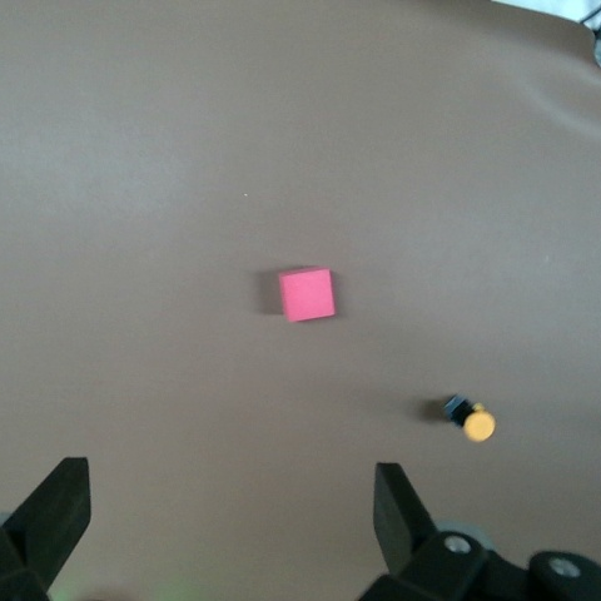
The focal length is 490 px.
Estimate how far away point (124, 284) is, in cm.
66.0
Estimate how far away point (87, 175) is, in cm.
63.9
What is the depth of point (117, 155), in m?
0.638
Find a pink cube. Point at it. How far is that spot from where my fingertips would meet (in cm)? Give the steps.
Where the fingertips would meet: pixel (232, 489), depth ≈ 16.4 cm
Pink cube: pixel (307, 299), depth ≈ 61.4 cm
Forward = object depth - fingertip depth = 61.4 - 16.4 = 45.0 cm
Right of the fingertips ≈ 6.6 cm
Down from the fingertips ≈ -7.0 cm
Distance = sqrt(forward^2 + right^2 + down^2) = sqrt(45.0^2 + 6.6^2 + (-7.0)^2) = 46.0 cm
